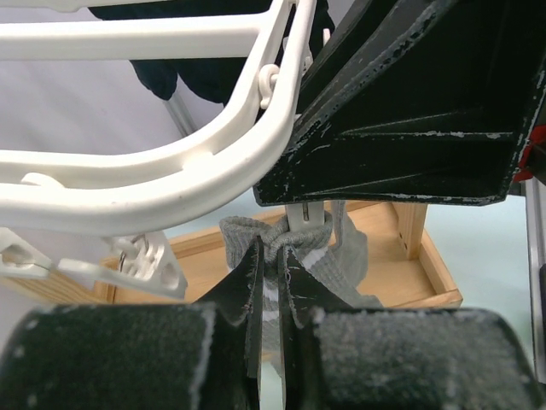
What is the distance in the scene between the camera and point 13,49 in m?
0.16

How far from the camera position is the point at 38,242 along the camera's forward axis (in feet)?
1.80

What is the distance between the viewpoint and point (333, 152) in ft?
0.33

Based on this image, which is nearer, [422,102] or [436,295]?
[422,102]

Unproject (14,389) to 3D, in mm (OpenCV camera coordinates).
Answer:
(-24, 16, 30)

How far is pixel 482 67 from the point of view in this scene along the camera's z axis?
3.20 inches

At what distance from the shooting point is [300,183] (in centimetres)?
10.9

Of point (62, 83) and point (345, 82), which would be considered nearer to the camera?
point (345, 82)

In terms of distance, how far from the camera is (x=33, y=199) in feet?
0.24

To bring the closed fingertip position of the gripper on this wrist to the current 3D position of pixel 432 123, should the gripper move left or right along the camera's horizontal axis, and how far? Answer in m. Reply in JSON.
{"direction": "right", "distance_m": 0.045}

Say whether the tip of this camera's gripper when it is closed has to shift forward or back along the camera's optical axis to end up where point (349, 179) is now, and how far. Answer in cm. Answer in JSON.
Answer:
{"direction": "back", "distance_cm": 4.4}

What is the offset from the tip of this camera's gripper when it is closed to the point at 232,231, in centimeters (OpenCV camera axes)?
(-1.8, -0.7, 0.5)

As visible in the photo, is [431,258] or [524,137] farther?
[431,258]

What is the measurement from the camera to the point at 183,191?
68 mm

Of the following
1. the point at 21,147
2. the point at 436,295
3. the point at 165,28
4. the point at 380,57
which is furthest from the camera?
the point at 21,147

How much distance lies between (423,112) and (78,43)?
151 mm

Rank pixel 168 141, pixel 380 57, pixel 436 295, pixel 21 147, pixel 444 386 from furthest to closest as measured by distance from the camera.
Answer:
pixel 168 141 → pixel 21 147 → pixel 436 295 → pixel 380 57 → pixel 444 386

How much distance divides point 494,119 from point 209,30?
110 mm

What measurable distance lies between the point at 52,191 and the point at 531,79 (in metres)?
0.12

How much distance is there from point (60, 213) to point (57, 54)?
12.4cm

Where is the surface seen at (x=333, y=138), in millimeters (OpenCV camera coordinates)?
(17, -20, 99)

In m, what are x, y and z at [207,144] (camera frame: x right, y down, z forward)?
(-0.016, -0.015, 0.081)

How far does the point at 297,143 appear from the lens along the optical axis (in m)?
0.10

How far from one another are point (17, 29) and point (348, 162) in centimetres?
16.5

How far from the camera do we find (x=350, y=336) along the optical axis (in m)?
0.03

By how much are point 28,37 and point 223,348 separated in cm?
18.2

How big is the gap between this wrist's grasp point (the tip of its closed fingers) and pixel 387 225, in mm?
471
